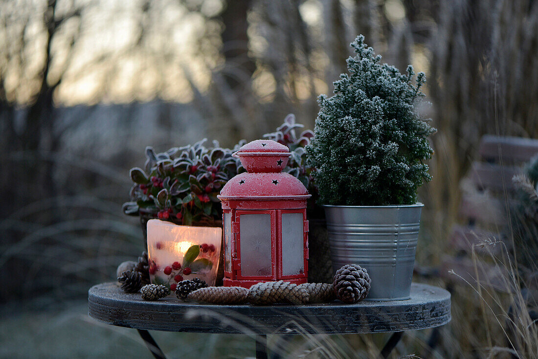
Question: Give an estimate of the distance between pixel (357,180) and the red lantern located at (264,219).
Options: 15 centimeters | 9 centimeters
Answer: 15 centimeters

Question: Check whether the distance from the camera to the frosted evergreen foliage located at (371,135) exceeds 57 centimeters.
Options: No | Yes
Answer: Yes

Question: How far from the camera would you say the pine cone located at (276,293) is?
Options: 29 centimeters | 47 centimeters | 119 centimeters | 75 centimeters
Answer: 119 centimeters

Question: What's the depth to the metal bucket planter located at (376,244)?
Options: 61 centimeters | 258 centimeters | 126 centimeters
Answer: 126 centimeters

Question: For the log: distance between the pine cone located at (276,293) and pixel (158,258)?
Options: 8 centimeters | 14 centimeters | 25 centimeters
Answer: 25 centimeters

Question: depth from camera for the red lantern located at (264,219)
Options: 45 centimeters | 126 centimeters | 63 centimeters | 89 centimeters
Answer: 126 centimeters

